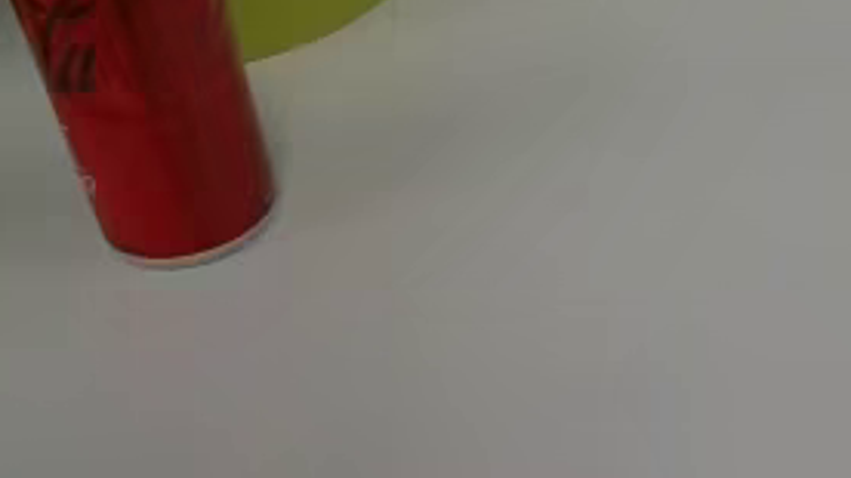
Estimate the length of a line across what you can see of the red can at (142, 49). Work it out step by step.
Actual size ≈ 5.1 cm
Opposite edges: (40, 78), (233, 25)
Apparent size = √((233 − 40)² + (78 − 25)²) = 200 px
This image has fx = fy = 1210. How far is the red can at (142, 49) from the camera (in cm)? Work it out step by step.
Depth = focal length × actual size ÷ apparent size = 1210 × 5.1 ÷ 200 = 30.9 cm
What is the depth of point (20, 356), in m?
0.320
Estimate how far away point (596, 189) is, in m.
0.356
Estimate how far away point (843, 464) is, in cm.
26.5
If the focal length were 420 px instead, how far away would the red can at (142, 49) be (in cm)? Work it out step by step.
Depth = focal length × actual size ÷ apparent size = 420 × 5.1 ÷ 200 = 10.7 cm
